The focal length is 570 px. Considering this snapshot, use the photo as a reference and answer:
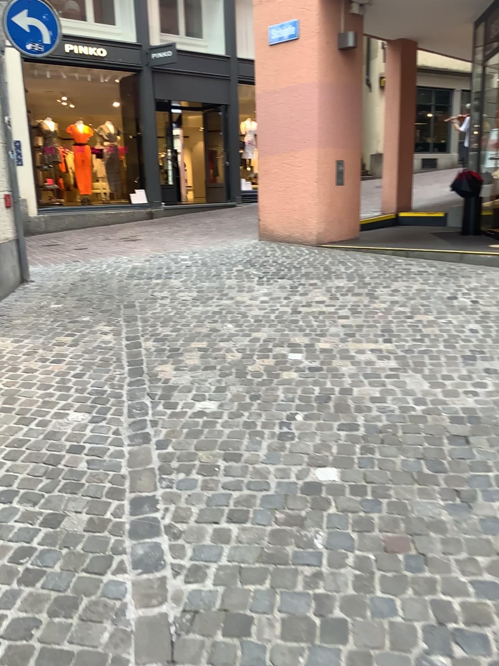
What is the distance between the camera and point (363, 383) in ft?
11.0

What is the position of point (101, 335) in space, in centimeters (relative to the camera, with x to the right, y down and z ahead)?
(-112, 2, 431)

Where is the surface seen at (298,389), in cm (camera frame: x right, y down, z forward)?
(28, 33, 333)

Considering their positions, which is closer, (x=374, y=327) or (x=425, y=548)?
(x=425, y=548)

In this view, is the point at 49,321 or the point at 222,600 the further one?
the point at 49,321

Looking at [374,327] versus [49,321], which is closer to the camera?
[374,327]

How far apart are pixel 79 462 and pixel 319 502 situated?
3.71 feet

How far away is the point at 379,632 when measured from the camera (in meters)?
1.72

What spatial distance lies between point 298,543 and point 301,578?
0.56 ft

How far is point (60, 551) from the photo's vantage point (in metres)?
2.11

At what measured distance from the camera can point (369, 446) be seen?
271 cm

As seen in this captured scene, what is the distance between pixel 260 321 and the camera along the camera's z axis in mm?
4473

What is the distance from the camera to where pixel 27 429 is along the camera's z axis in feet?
9.66

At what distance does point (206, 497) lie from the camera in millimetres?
2411

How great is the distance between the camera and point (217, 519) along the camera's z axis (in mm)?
2276

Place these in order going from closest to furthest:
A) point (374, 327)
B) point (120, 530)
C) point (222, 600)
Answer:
point (222, 600), point (120, 530), point (374, 327)

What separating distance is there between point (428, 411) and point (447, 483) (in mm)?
655

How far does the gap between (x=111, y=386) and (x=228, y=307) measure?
1.60m

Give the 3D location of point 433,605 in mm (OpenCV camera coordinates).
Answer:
(575, 850, 1809)

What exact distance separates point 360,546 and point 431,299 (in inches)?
122

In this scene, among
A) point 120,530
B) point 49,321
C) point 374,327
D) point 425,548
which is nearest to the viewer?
point 425,548

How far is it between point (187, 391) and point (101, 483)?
3.14 ft

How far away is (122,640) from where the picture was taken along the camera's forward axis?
1743mm
